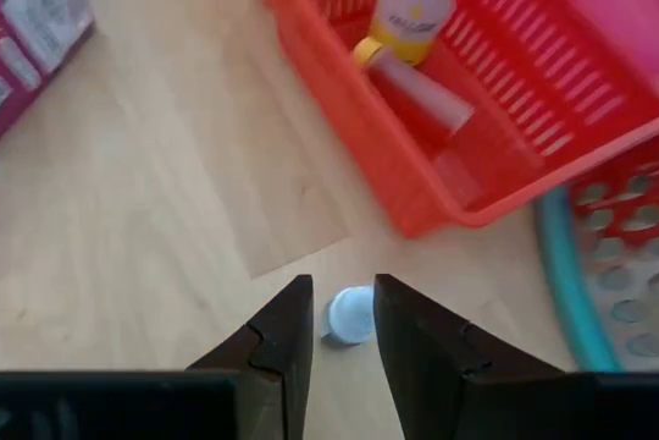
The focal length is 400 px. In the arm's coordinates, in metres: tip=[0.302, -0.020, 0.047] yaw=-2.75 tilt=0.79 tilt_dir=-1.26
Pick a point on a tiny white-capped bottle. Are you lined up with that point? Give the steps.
Tiny white-capped bottle: at (349, 317)
Going straight down, the gripper lands at: (325, 313)
Error right in the picture ≈ 0.008 m
Error up in the picture ≈ -0.001 m
Picture right, in the arm's axes = (cos(yaw), sin(yaw)) = (cos(-2.75), sin(-2.75)) = (-0.924, -0.382)
Picture up, in the arm's axes = (-sin(yaw), cos(yaw)) = (0.382, -0.924)
Move = error right × picture right + error up × picture up = 0.008 × (-0.924, -0.382) + (-0.001) × (0.382, -0.924) = (-0.008, -0.002) m
Target = tip + move = (0.302, -0.020) + (-0.008, -0.002) = (0.294, -0.022) m
Distance to move = √((-0.008)² + (-0.002)²) = 0.008 m
Lined up (within 0.02 m)? 0.008 < 0.02, so yes
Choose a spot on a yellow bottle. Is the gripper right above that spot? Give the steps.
Yellow bottle: at (405, 26)
Going straight down, the gripper lands at: (325, 313)
Error right in the picture ≈ 0.039 m
Error up in the picture ≈ 0.131 m
Picture right, in the arm's axes = (cos(yaw), sin(yaw)) = (cos(-2.75), sin(-2.75)) = (-0.924, -0.382)
Picture up, in the arm's axes = (-sin(yaw), cos(yaw)) = (0.382, -0.924)
Move = error right × picture right + error up × picture up = 0.039 × (-0.924, -0.382) + 0.131 × (0.382, -0.924) = (0.014, -0.136) m
Target = tip + move = (0.302, -0.020) + (0.014, -0.136) = (0.316, -0.156) m
Distance to move = √(0.014² + (-0.136)²) = 0.137 m
Lined up (within 0.02 m)? 0.137 ≥ 0.02, so no
